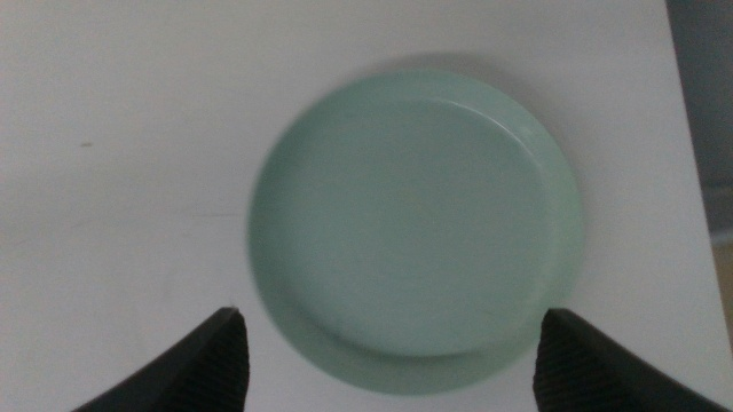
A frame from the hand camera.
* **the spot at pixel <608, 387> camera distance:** 8.7 centimetres.
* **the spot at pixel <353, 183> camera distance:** 30.6 centimetres.
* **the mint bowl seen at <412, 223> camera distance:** 29.8 centimetres.
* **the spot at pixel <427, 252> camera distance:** 29.5 centimetres.
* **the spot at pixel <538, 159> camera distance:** 30.1 centimetres.
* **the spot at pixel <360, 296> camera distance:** 29.2 centimetres.
